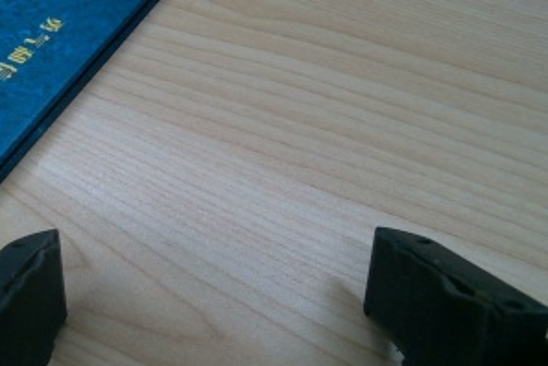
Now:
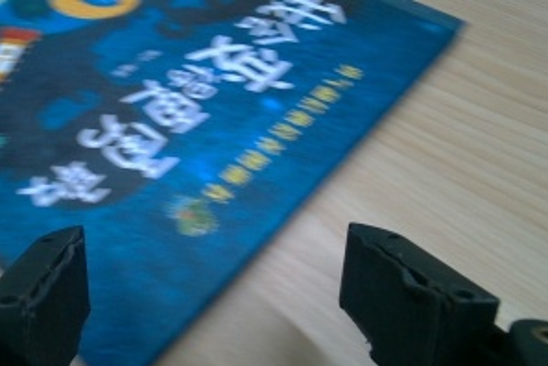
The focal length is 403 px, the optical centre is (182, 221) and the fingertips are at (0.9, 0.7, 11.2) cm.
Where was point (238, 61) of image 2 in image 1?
out of view
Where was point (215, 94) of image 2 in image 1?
out of view
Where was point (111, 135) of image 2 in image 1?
out of view
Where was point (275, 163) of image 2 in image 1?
out of view
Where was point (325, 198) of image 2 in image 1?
[25, 173]
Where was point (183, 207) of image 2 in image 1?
out of view
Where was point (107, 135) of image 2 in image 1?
out of view
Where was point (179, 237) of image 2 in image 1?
out of view
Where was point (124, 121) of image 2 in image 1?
out of view
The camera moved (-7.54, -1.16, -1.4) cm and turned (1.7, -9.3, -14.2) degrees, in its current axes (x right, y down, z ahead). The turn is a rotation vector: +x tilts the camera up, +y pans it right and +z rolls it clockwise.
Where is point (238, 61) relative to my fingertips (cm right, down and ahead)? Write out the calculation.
In image 1: out of view, so can't triangulate
Depth ≈ 17.2 cm
Right of the camera = (x - centre x) × depth / focal length = (238 - 182) × 17.2 / 403 = 2.4 cm
Down from the camera = (y - centre y) × depth / focal length = (61 - 221) × 17.2 / 403 = -6.8 cm
Offset = (right, down, depth) - fingertips = (2.4, -6.8, 17.2) - (0.9, 0.7, 11.2) = (1.5, -7.5, 6.0) cm
Between the fingers? no
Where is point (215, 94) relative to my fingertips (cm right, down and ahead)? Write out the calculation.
In image 1: out of view, so can't triangulate
Depth ≈ 16.1 cm
Right of the camera = (x - centre x) × depth / focal length = (215 - 182) × 16.1 / 403 = 1.3 cm
Down from the camera = (y - centre y) × depth / focal length = (94 - 221) × 16.1 / 403 = -5.1 cm
Offset = (right, down, depth) - fingertips = (1.3, -5.1, 16.1) - (0.9, 0.7, 11.2) = (0.4, -5.8, 4.9) cm
Between the fingers? no
